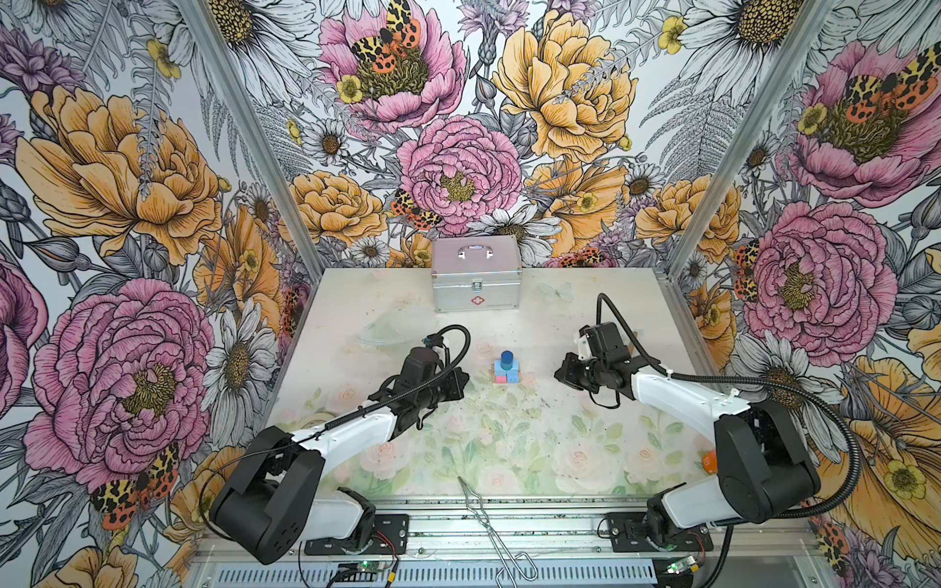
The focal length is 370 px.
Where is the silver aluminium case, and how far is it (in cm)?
(468, 276), 103.2 cm
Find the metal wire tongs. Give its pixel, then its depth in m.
(522, 567), 0.721 m
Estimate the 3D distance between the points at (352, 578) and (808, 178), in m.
1.23
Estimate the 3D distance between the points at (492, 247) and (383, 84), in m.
0.47
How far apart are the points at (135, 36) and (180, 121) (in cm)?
12.9
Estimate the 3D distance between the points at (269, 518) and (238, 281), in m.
0.62
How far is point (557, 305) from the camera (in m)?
1.14
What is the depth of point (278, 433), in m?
0.47
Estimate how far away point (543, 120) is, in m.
0.91
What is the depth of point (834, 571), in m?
0.72
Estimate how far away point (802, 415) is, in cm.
79.1
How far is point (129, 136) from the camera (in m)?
0.59
